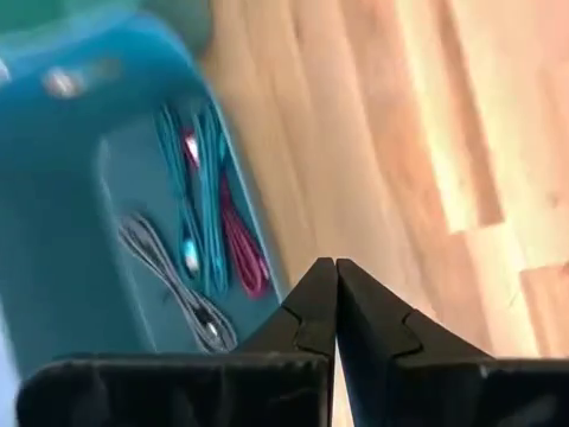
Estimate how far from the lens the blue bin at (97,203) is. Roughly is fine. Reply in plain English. The depth of the blue bin at (97,203) is 37 cm.
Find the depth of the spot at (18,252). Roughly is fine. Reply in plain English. The distance from the camera to the spot at (18,252) is 29 cm.
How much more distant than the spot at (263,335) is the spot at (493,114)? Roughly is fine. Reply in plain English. Measured from the camera, the spot at (493,114) sits behind the spot at (263,335) by 23 cm.
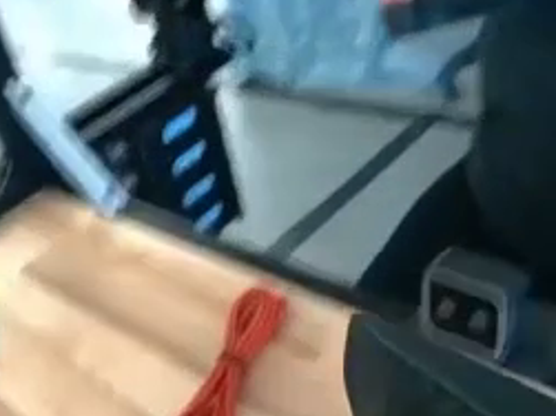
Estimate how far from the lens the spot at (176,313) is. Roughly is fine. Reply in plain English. The depth of the spot at (176,313) is 50 cm.
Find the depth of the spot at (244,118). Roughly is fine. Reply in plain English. The distance from the camera to the spot at (244,118) is 294 cm.
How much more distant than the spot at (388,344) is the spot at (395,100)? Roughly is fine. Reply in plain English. Measured from the camera, the spot at (395,100) sits behind the spot at (388,344) by 272 cm.
